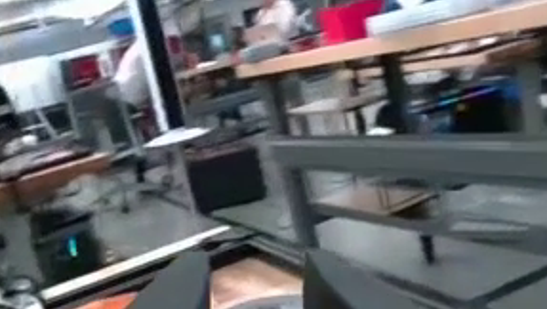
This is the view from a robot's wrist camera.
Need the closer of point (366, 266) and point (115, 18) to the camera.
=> Point (366, 266)
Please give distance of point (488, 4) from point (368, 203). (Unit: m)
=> 0.95 m
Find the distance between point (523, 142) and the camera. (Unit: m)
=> 1.52 m
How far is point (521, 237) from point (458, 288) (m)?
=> 1.01 m
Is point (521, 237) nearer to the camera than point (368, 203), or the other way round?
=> Point (521, 237)
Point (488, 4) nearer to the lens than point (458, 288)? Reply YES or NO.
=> YES
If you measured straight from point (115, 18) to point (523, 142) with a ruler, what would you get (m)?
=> 4.51 m
